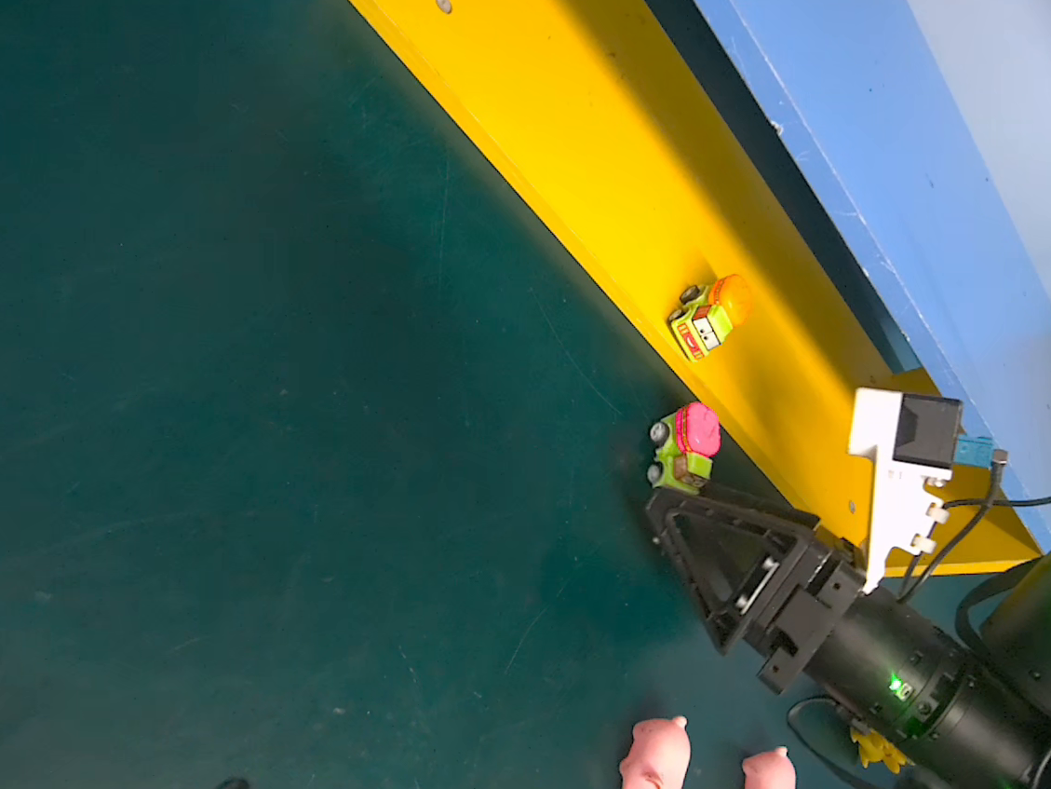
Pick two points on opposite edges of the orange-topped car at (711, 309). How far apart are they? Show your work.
Physical span: about 5.4 cm
Endpoints: (677, 344), (742, 279)
Span in the image = sqrt((742 - 677)^2 + (344 - 279)^2) = 92 px
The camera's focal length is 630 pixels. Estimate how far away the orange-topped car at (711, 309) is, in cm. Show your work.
Depth = focal length * physical span / span in the image = 630 * 5.4 / 92 = 37.0 cm
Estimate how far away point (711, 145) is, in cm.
44.0
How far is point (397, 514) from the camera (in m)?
0.265
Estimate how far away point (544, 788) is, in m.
0.286
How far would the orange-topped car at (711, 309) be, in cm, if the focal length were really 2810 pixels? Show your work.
Depth = focal length * physical span / span in the image = 2810 * 5.4 / 92 = 164.9 cm
